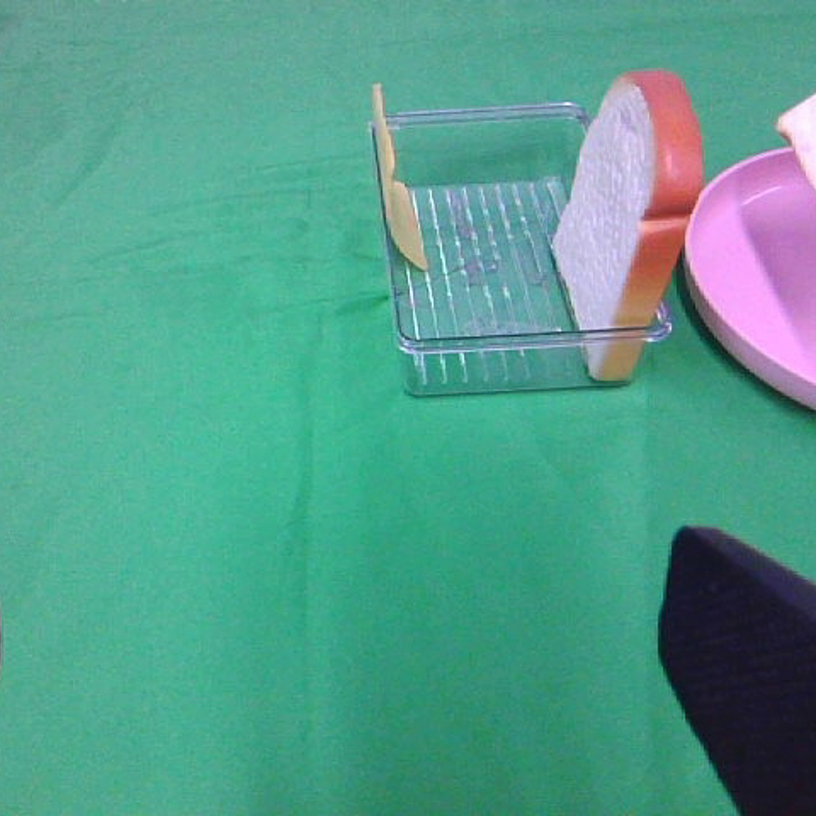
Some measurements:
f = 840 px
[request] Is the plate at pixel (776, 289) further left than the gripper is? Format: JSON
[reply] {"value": false}
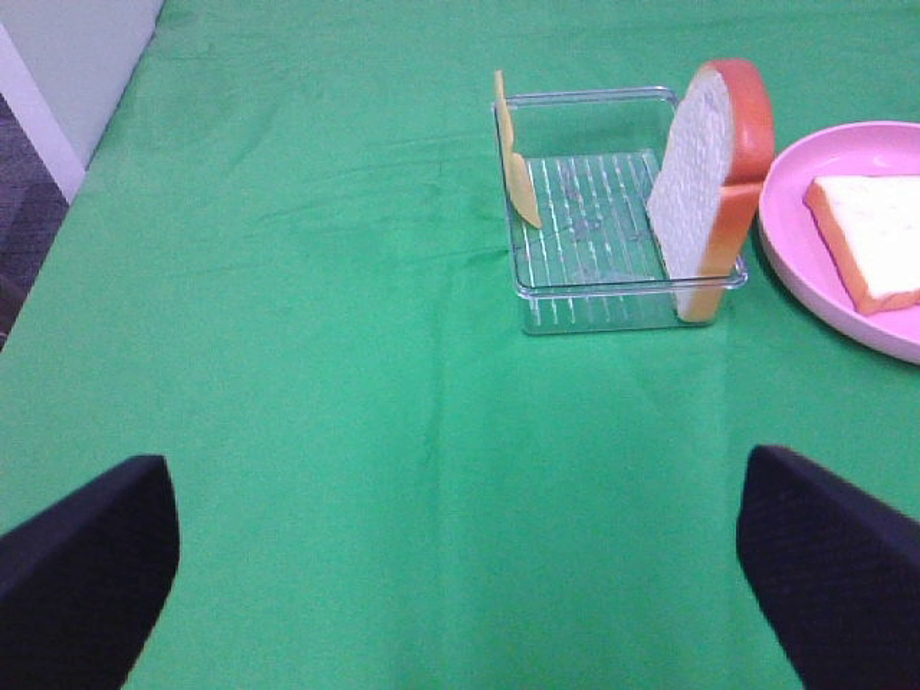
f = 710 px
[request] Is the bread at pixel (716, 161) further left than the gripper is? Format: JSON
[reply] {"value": false}
